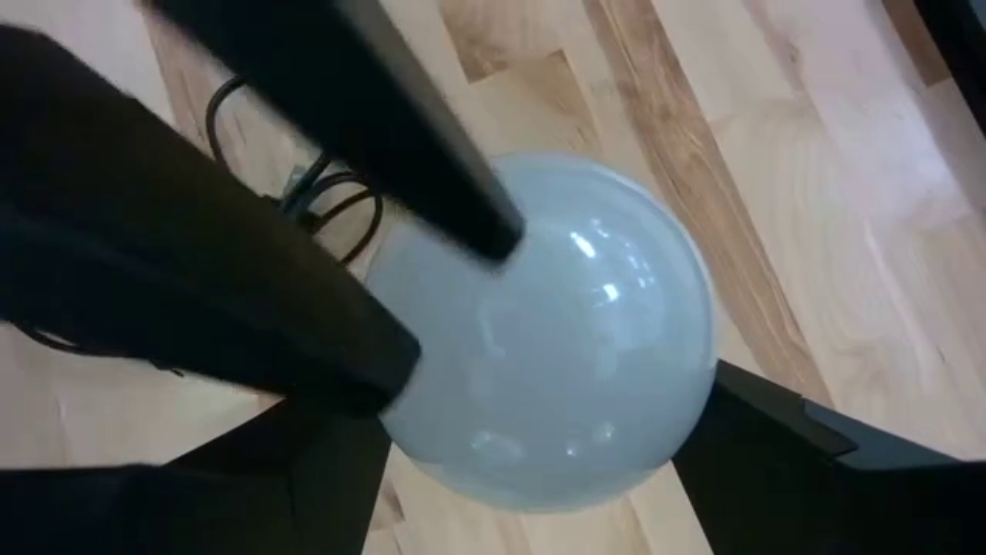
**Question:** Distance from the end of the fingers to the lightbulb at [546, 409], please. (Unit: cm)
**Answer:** 4 cm

